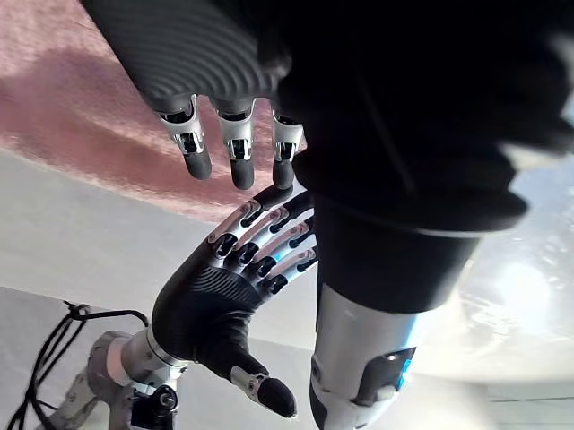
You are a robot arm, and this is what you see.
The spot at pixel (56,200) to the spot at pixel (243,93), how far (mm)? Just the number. 420
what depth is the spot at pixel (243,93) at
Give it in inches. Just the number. 3.7
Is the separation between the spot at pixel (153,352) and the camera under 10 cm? nope
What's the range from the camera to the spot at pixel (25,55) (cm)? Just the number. 20.4
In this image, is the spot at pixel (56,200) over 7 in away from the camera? yep
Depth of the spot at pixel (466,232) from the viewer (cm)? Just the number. 7.9
